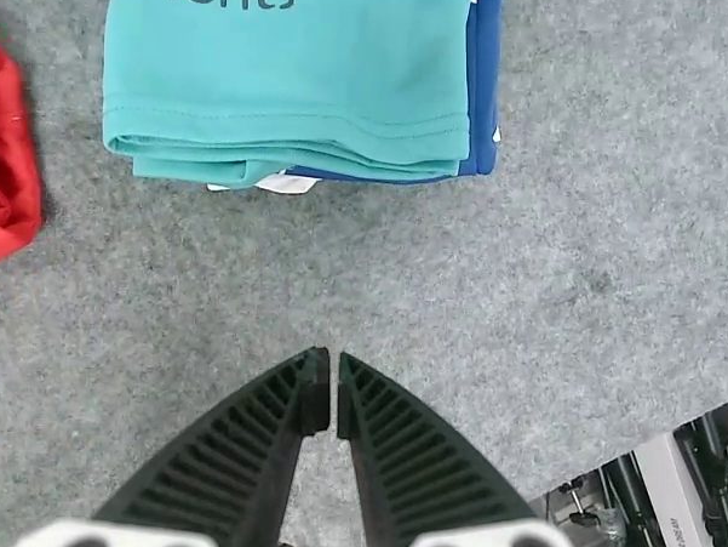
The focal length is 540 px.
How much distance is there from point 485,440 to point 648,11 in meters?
0.254

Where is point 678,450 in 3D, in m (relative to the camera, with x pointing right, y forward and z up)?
(0.609, 1.053, -0.342)

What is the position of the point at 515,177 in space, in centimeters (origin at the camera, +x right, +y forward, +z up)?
(8.2, 29.6, 5.2)

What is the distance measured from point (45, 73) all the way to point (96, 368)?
0.137 metres

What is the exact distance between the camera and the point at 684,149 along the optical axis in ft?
1.027

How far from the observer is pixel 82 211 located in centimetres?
25.6

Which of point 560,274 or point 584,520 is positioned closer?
point 560,274

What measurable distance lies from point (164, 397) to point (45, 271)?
0.263 ft

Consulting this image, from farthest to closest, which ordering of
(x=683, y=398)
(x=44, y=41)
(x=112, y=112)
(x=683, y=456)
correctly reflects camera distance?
(x=683, y=456) → (x=683, y=398) → (x=44, y=41) → (x=112, y=112)

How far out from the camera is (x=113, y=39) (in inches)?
8.24

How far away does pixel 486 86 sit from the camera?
229 millimetres

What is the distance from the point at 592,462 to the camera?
317 millimetres

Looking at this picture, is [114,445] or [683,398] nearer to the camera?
[114,445]

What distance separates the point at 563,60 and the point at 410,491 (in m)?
0.273

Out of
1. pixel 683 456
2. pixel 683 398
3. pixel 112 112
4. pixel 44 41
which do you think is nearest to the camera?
pixel 112 112

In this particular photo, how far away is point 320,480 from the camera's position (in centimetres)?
28.7

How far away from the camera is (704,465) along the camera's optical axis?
101.8 cm

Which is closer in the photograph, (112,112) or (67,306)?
(112,112)

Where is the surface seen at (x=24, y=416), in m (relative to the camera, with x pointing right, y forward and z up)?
(-0.159, 0.258, -0.067)

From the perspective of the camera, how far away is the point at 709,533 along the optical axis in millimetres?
1040

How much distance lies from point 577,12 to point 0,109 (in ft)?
0.940

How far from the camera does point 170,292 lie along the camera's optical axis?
26.5 cm

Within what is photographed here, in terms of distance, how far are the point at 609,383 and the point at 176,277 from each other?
9.71 inches
